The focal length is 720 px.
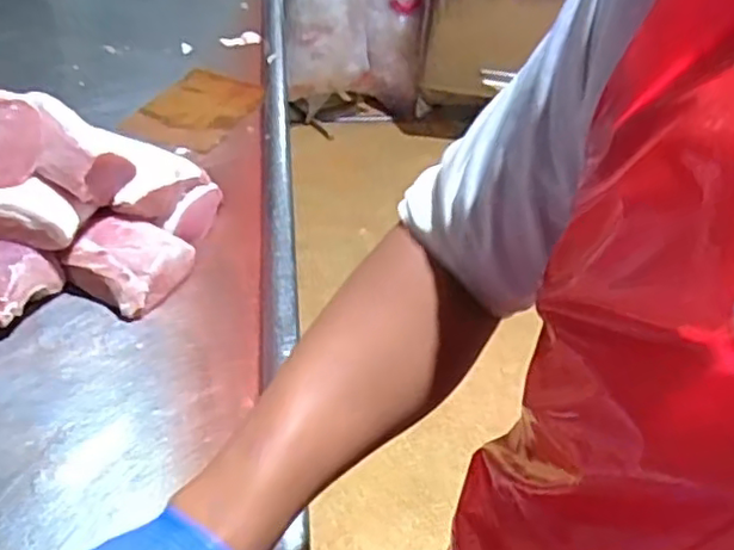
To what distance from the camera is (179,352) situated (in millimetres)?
806

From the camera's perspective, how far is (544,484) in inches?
10.57

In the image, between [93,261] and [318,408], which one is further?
[93,261]

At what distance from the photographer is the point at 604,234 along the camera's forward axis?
0.768 ft

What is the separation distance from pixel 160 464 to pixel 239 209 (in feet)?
1.42

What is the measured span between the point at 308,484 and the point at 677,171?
234 millimetres

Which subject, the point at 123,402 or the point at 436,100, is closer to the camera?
the point at 123,402

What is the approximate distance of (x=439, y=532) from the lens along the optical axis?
1526 millimetres

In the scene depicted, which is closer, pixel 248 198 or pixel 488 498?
pixel 488 498

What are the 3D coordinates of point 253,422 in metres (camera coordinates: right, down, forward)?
(-0.059, 0.076, 0.364)

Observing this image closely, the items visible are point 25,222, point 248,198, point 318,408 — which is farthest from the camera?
point 248,198

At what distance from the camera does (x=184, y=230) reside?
36.60 inches

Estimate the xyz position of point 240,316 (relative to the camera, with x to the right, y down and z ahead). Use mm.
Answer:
(-152, 51, 855)

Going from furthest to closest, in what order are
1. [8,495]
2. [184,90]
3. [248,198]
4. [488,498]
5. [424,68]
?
1. [424,68]
2. [184,90]
3. [248,198]
4. [8,495]
5. [488,498]

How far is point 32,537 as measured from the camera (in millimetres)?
621

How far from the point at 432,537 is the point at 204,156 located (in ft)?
3.06

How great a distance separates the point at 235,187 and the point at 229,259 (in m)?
0.17

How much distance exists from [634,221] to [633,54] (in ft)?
0.20

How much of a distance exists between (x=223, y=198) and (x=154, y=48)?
2.043ft

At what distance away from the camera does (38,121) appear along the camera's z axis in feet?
2.71

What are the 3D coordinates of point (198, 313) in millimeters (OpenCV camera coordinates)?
(-202, 46, 852)

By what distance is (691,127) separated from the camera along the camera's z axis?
8.04 inches

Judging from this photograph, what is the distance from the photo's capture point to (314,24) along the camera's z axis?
8.793 feet
